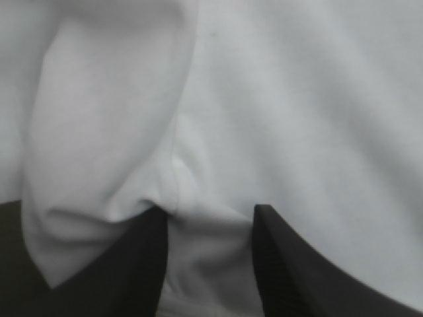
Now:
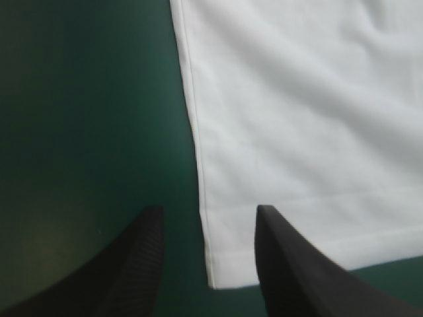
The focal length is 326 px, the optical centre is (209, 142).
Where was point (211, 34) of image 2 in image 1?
out of view
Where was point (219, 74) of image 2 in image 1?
out of view
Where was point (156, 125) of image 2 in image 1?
out of view
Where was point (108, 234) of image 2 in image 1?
out of view
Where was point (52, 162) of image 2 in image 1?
out of view
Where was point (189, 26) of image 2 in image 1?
out of view
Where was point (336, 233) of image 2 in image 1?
[335, 63]
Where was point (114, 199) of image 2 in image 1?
out of view
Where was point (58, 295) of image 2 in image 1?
on the gripper
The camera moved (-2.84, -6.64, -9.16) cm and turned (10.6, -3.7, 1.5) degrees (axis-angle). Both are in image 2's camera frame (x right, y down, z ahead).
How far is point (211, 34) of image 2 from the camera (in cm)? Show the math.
Match in image 1: out of view, so can't triangulate
Depth ≈ 22.4 cm
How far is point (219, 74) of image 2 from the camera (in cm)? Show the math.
Match in image 1: out of view, so can't triangulate
Depth ≈ 22.0 cm
